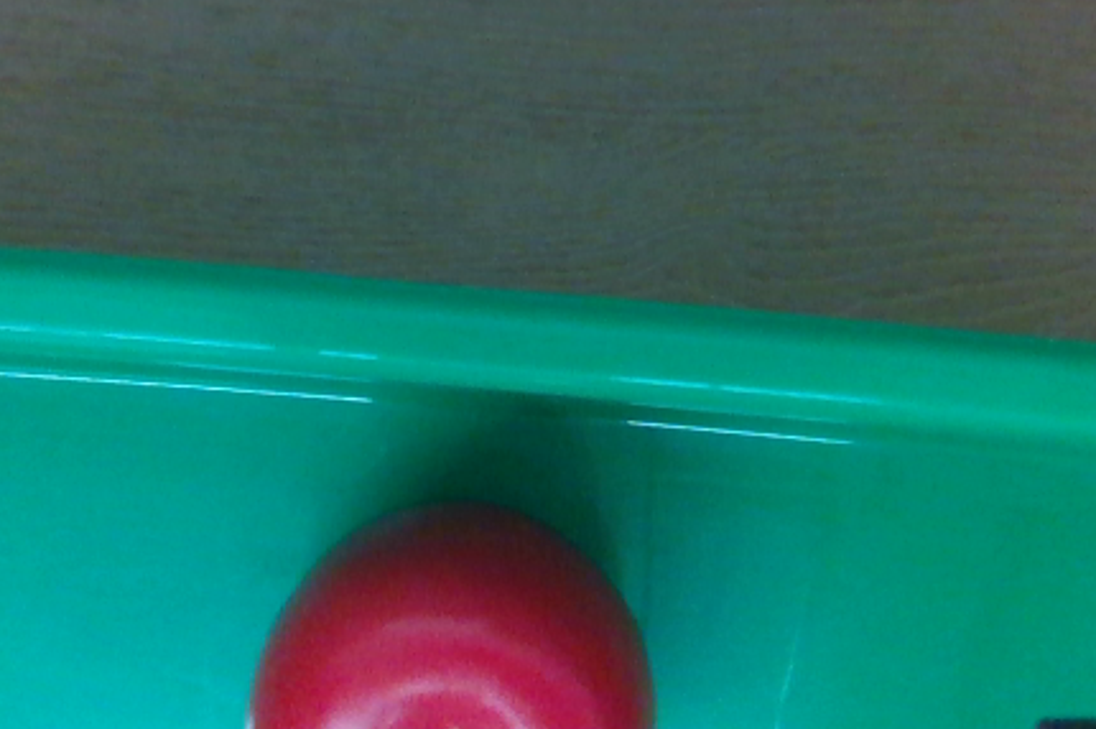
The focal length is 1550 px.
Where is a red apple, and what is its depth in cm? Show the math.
Location: (449, 664)
Endpoints: (266, 649), (643, 649)
Span in pixels = 643 - 266 = 377 px
Real span: about 7.0 cm
Distance = focal length * real span / span in pixels = 1550 * 7.0 / 377 = 28.8 cm
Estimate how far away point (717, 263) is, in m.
0.342
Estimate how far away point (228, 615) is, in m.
0.339
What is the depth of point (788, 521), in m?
0.340
